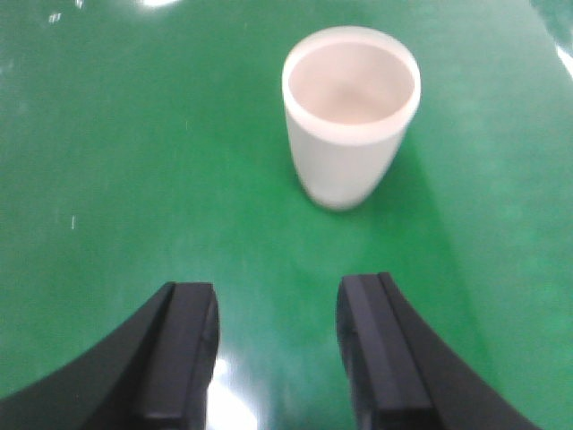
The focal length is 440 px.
### What's the distance to the surface at [519, 189] from the camera position? No need to be exact.
332 mm.

### The surface at [431, 31] is how far from the camera? No need to be exact.
417 mm.

### From the surface at [522, 353], how far is the surface at [154, 108]? No need to be exact.
329 mm.

### From the camera, how far is the surface at [457, 75]? No need to be exact.
389 mm.

### What is the distance between the surface at [224, 64] and the surface at [457, 75], measured point to point? No need to be exact.
207 mm.

### The surface at [522, 353] closer than 100 mm to the lens? (Y/N)
N.

### What's the camera's distance to the surface at [224, 64]? No need to be exact.
407 mm.

### For the surface at [376, 365] and the surface at [154, 108], whose distance to the camera is larger?
The surface at [154, 108].

